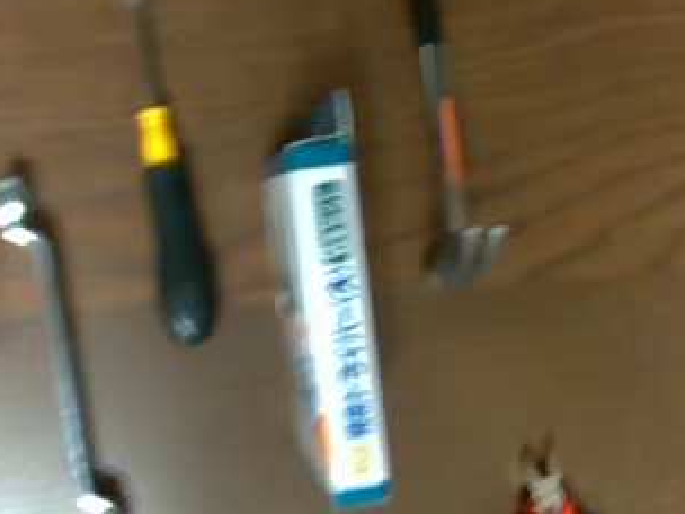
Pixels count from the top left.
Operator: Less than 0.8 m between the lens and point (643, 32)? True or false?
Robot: true
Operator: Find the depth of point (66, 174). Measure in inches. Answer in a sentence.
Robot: Point (66, 174) has a depth from the camera of 12.1 in.
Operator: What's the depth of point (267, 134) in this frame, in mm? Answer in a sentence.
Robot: The camera is separated from point (267, 134) by 326 mm.
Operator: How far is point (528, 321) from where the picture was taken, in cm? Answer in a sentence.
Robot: In this image, the depth of point (528, 321) is roughly 35.7 cm.
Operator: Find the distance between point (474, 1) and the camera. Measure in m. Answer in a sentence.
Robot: Point (474, 1) is at a depth of 0.344 m.
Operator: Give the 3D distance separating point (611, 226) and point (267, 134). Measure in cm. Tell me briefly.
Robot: Straight-line distance, point (611, 226) to point (267, 134): 17.4 cm.
